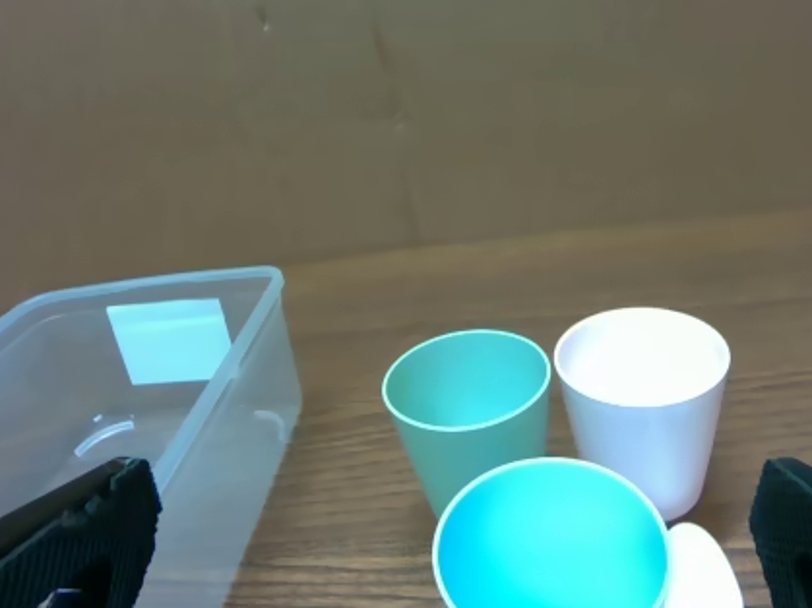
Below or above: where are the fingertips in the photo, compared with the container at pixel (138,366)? below
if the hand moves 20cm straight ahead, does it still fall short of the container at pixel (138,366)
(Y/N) Y
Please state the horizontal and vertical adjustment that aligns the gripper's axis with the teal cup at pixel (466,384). right 0.9cm, down 12.4cm
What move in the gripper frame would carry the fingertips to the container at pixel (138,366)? left 21.3cm, down 17.1cm, forward 28.8cm
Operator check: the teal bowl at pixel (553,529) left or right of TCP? right
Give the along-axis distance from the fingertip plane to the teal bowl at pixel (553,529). 10.5cm
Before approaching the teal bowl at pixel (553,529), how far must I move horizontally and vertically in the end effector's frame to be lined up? right 4.1cm, down 12.1cm
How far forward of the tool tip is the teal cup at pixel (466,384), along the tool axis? 20.4cm
